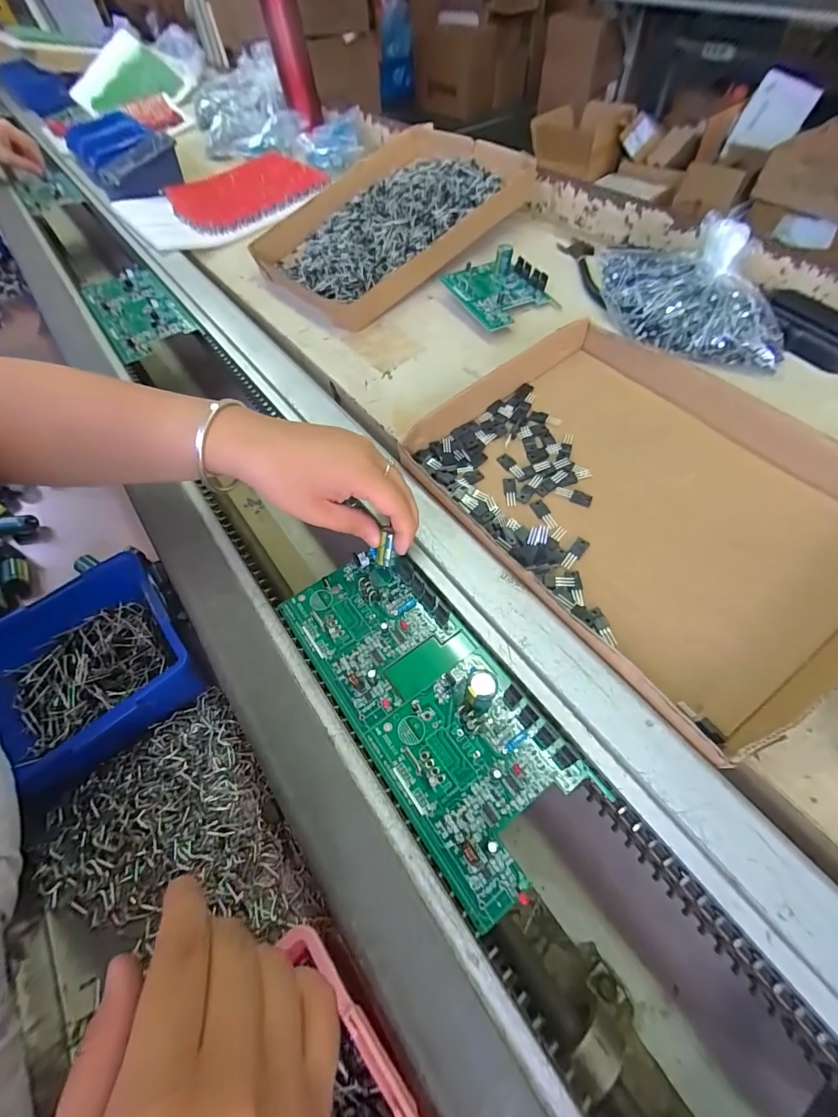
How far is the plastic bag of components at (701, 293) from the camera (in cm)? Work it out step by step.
Edge pixels: (602, 302), (768, 302)
Physical size ≈ 15.5 cm
Size in pixels = 768 − 602 = 166 px
Focal length ≈ 430 px
Distance from the camera = focal length × physical size / size in pixels = 430 × 15.5 / 166 = 40.2 cm
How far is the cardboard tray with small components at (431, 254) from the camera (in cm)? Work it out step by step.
Edge pixels: (293, 297), (494, 144)
Physical size ≈ 33.8 cm
Size in pixels = √((494 − 293)² + (297 − 144)²) = 253 px
Distance from the camera = focal length × physical size / size in pixels = 430 × 33.8 / 253 = 57.4 cm
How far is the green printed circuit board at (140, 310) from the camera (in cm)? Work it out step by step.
Edge pixels: (95, 280), (141, 359)
Physical size ≈ 12.0 cm
Size in pixels = √((141 − 95)² + (359 − 280)²) = 91 px
Distance from the camera = focal length × physical size / size in pixels = 430 × 12.0 / 91 = 56.7 cm
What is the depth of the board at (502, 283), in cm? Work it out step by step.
Edge pixels: (468, 313), (545, 272)
Physical size ≈ 9.8 cm
Size in pixels = √((545 − 468)² + (313 − 272)²) = 87 px
Distance from the camera = focal length × physical size / size in pixels = 430 × 9.8 / 87 = 48.4 cm
